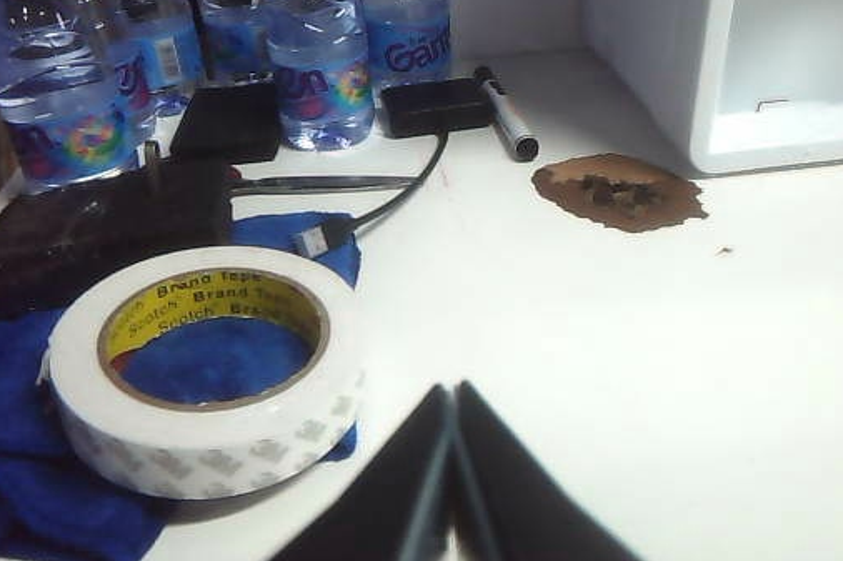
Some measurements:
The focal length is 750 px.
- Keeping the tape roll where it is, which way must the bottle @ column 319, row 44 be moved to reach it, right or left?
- left
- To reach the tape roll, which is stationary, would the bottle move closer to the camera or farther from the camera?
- closer
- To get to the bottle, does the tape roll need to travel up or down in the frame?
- up
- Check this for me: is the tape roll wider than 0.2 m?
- no
